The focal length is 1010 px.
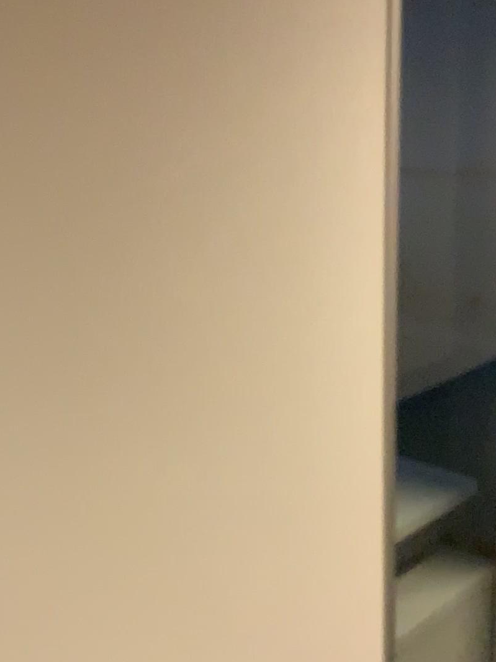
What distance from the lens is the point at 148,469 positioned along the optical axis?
90 centimetres

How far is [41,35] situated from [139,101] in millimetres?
109

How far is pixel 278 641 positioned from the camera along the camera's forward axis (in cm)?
109

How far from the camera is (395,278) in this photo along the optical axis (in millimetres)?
2411

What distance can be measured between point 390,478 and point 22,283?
28.8 inches

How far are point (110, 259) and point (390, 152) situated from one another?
44 centimetres

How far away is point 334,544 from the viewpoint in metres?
1.14

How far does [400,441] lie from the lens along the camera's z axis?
2746 millimetres

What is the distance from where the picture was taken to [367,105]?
1.07 meters

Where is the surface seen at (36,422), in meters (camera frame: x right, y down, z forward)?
(-0.17, 0.07, 0.79)

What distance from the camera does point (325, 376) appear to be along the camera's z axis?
108 cm

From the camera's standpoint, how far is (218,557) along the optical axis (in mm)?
990

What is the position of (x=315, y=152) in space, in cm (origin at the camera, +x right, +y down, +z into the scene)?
(7, -18, 101)

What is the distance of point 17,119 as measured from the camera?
0.73 m

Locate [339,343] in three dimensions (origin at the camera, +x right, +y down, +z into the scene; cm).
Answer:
(10, 1, 109)
